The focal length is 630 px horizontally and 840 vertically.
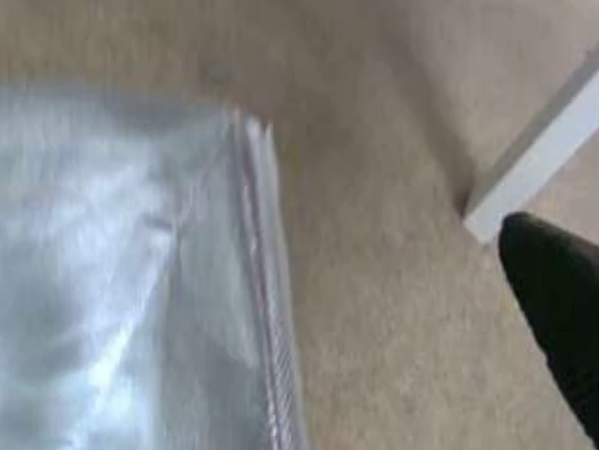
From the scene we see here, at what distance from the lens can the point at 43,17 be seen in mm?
533

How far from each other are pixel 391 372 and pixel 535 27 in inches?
23.42

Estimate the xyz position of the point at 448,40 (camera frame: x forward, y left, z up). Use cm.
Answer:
(85.1, -18.6, 17.8)

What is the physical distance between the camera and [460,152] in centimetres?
74.7

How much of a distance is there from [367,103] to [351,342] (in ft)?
0.79

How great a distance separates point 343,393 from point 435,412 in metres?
0.08

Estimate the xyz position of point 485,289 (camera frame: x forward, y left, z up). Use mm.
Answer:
(655, -175, -46)

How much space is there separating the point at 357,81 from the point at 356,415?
12.19 inches

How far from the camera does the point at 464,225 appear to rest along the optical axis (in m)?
0.69

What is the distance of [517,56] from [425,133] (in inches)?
10.21

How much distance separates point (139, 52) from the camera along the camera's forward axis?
22.54 inches

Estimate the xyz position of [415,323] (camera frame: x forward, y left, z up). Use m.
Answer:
(0.588, -0.098, -0.065)

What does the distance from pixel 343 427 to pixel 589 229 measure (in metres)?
0.44

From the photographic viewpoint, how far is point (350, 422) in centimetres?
50.6

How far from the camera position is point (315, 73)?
2.257 ft

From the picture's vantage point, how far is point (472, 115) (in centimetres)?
79.7

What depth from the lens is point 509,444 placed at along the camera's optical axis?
570 millimetres

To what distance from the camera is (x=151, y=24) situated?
59.8 centimetres
